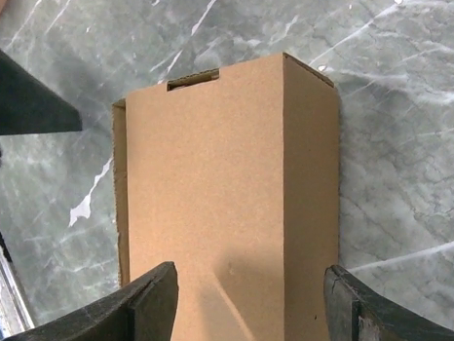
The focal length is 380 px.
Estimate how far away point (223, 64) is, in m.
0.220
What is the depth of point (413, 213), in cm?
16.7
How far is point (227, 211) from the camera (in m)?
0.157
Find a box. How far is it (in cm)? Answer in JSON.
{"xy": [226, 151], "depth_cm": 15.5}
